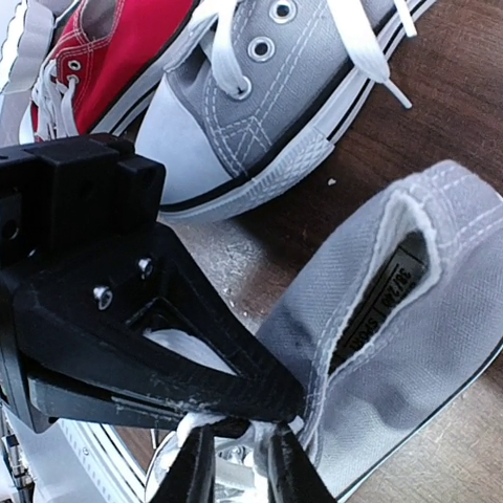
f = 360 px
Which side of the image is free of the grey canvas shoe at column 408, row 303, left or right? left
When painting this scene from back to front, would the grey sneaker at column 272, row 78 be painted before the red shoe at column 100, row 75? no
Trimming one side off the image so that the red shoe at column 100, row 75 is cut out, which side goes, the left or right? left
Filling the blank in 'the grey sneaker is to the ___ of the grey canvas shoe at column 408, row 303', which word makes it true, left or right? left
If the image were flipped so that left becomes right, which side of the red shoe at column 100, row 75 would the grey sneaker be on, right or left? left
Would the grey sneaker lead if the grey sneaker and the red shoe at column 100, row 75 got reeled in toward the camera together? yes
